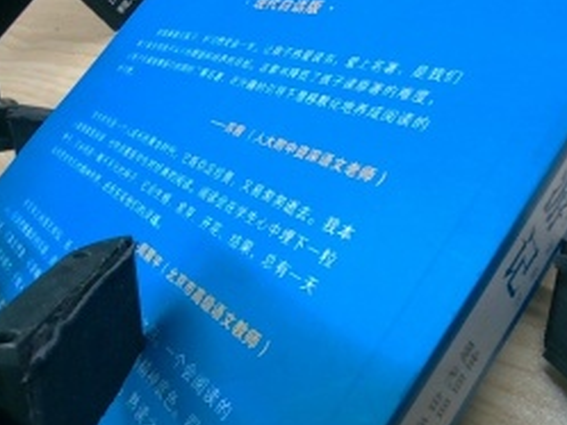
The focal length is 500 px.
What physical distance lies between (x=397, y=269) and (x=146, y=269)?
0.052m

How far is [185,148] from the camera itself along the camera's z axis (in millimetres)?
113

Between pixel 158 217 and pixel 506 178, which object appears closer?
pixel 506 178

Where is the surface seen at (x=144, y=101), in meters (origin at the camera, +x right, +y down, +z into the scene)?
(-0.040, -0.032, 0.146)

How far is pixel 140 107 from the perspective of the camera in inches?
5.71

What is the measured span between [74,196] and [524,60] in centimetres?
11.4

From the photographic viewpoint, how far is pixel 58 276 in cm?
7.3

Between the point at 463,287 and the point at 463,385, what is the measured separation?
0.018m

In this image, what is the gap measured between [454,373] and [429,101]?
0.141 ft

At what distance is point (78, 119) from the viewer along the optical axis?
0.169 metres

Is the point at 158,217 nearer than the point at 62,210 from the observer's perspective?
Yes

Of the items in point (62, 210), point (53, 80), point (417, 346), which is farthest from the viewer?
point (53, 80)

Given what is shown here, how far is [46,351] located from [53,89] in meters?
0.324

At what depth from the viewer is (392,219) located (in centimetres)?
7.3

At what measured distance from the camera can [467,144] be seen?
0.073 m

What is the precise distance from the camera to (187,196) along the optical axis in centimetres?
10.3

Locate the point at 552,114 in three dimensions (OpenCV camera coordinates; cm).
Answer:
(3.8, -1.4, 6.9)

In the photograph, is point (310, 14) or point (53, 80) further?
point (53, 80)

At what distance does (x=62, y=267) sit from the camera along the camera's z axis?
0.076 m

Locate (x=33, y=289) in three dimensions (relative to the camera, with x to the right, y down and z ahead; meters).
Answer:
(-0.034, 0.011, 0.069)

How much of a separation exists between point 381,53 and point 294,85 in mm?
19

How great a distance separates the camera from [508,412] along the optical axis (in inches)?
3.88

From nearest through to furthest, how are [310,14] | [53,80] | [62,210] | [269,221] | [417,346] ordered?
[417,346] → [269,221] → [310,14] → [62,210] → [53,80]
